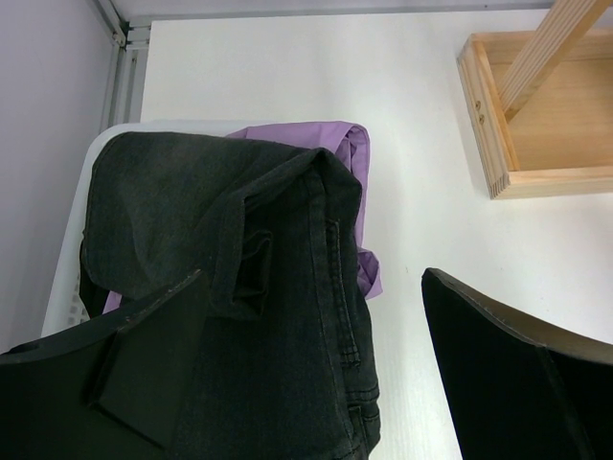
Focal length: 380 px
1. Given 20 cm, is the white bin at (72,268) nearer the camera than that? Return a boolean.
false
2. How far off is the white bin at (72,268) from the purple cloth at (350,153)? Give it in centimetres.
Straight line: 27 cm.
3. Tell me if the purple cloth at (350,153) is beyond 20 cm from the camera. Return a boolean.
true
4. please estimate depth for the surface at (408,78)
Give it in centimetres.
56 cm.
5. How much more distant than the surface at (374,391) is the surface at (82,116)? Give it in centimetres.
Looks like 25 cm.
6. whats closer to the camera the surface at (514,402) or the surface at (36,24)
The surface at (514,402) is in front.
7. Please verify whether the lens is less than 90 cm from the surface at (8,317). Return a boolean.
true
8. Depth reading at the surface at (499,276)? Give it in centimetres.
46 cm.
